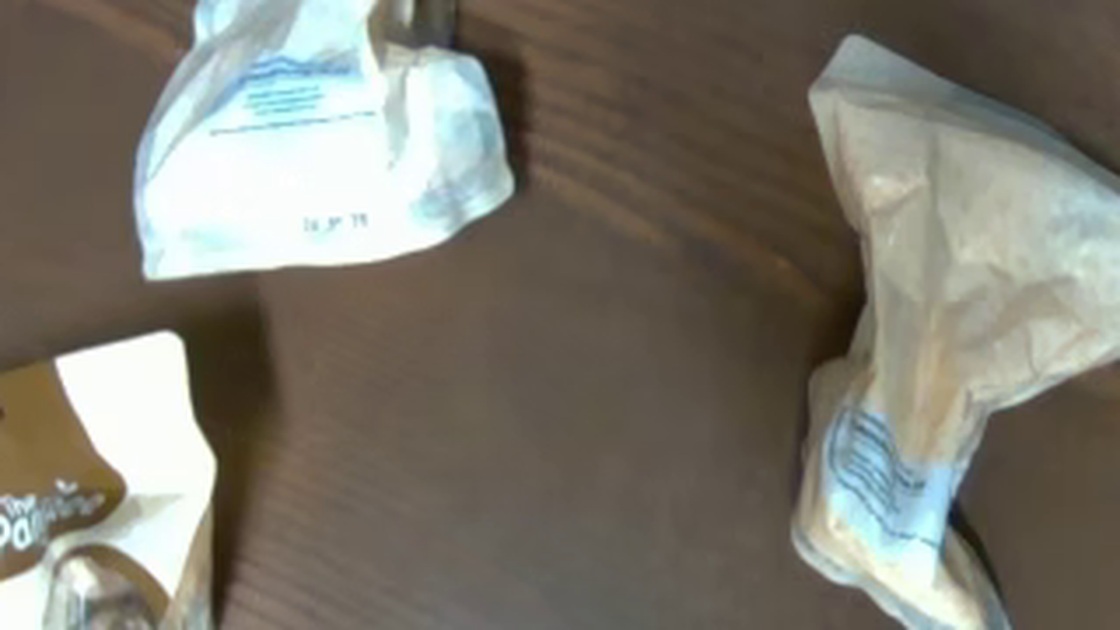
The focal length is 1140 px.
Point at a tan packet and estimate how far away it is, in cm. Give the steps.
Location: (1037, 267)
Edges: (807, 559), (1046, 131)
Apparent span = sqrt((1046 - 807)**2 + (559 - 131)**2) = 490 px
True span ~ 16.8 cm
Depth = focal length * true span / apparent span = 1140 * 16.8 / 490 = 39.1 cm
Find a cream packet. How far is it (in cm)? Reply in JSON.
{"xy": [320, 152], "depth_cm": 36.2}
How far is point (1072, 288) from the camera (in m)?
0.37
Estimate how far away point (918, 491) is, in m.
0.34
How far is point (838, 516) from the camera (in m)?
0.34
